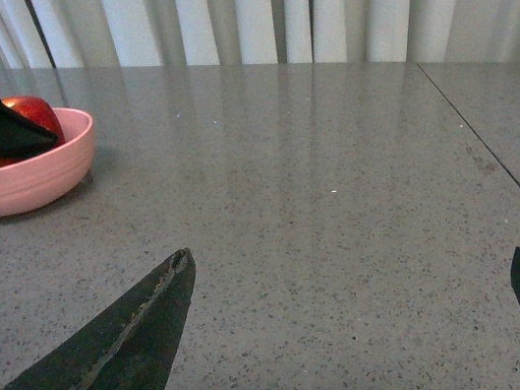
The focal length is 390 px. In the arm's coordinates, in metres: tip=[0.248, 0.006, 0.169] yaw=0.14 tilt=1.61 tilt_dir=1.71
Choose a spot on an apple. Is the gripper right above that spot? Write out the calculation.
Apple: at (33, 111)
Where the gripper would land: below the picture
Gap right in the picture ≈ -0.249 m
Gap up in the picture ≈ 0.240 m
Picture right, in the arm's axes = (cos(yaw), sin(yaw)) = (cos(0.14), sin(0.14)) = (0.990, 0.140)
Picture up, in the arm's axes = (-sin(yaw), cos(yaw)) = (-0.140, 0.990)
Move = gap right · picture right + gap up · picture up = -0.249 · (0.990, 0.140) + 0.240 · (-0.140, 0.990) = (-0.280, 0.203) m
Goal = tip + move = (0.248, 0.006) + (-0.280, 0.203) = (-0.032, 0.209) m
Length of the move = √((-0.280)² + 0.203²) = 0.346 m
Lined up (within 0.02 m)? 0.346 ≥ 0.02, so no
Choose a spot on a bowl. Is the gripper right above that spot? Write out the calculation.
Bowl: at (38, 175)
Where the gripper would land: below the picture
Gap right in the picture ≈ -0.217 m
Gap up in the picture ≈ 0.179 m
Picture right, in the arm's axes = (cos(yaw), sin(yaw)) = (cos(0.14), sin(0.14)) = (0.990, 0.140)
Picture up, in the arm's axes = (-sin(yaw), cos(yaw)) = (-0.140, 0.990)
Move = gap right · picture right + gap up · picture up = -0.217 · (0.990, 0.140) + 0.179 · (-0.140, 0.990) = (-0.240, 0.147) m
Goal = tip + move = (0.248, 0.006) + (-0.240, 0.147) = (0.008, 0.153) m
Length of the move = √((-0.240)² + 0.147²) = 0.281 m
Lined up (within 0.02 m)? 0.281 ≥ 0.02, so no
